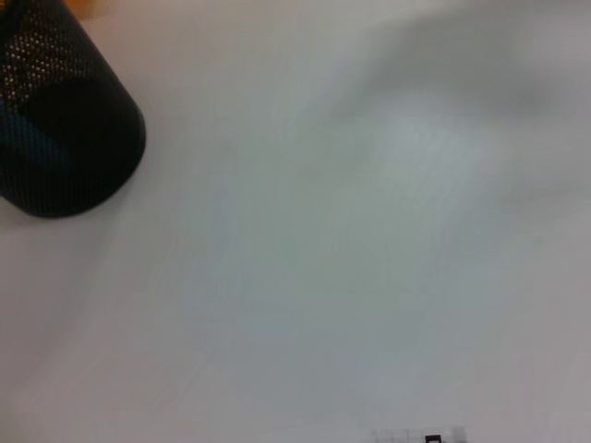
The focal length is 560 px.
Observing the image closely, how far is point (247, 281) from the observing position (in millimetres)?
244

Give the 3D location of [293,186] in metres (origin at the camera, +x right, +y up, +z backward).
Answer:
(0.002, 0.017, -0.260)

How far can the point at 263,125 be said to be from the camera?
277 millimetres

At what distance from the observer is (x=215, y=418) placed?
0.731 ft

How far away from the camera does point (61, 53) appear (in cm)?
21.6

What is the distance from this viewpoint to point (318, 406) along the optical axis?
0.713 feet

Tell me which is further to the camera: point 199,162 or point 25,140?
point 199,162

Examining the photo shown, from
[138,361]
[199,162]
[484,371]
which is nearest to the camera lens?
[484,371]

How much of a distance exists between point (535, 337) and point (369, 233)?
0.075 meters

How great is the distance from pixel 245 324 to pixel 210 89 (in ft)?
0.419

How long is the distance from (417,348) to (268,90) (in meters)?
0.147

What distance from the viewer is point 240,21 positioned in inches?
12.18

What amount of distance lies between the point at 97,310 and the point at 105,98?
0.307ft

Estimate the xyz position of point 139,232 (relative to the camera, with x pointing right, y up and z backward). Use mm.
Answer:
(-70, -4, -265)

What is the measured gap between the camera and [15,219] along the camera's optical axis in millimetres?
282

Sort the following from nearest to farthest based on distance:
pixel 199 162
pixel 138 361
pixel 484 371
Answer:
pixel 484 371 → pixel 138 361 → pixel 199 162

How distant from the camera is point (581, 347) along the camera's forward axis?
0.208 m

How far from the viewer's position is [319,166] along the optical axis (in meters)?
0.261

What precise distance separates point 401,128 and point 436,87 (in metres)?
0.028

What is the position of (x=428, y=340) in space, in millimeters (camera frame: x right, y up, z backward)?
(54, -45, -220)

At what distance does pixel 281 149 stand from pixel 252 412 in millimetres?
120

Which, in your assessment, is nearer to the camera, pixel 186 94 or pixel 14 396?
pixel 14 396

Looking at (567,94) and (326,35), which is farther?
(326,35)
